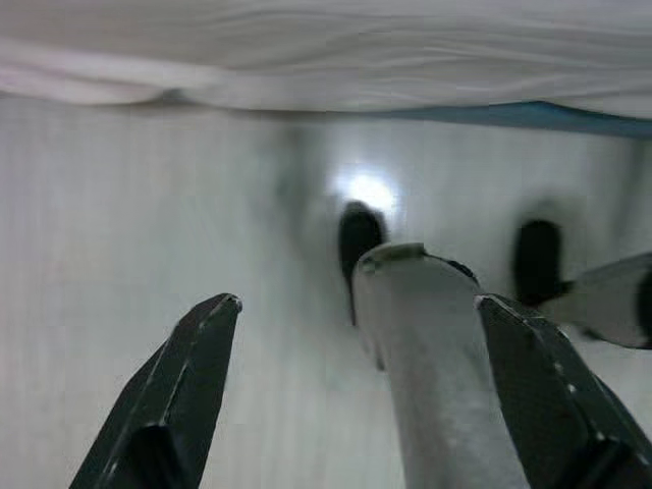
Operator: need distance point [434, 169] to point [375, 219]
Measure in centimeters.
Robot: 11.8 cm
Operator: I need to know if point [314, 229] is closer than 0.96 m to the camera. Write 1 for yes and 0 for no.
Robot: 1
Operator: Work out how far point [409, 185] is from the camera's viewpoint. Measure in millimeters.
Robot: 642 mm
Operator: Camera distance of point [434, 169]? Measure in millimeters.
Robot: 635 mm
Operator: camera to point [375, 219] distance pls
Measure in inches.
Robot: 25.5 in
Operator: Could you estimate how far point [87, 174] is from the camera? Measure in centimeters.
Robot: 67.4 cm
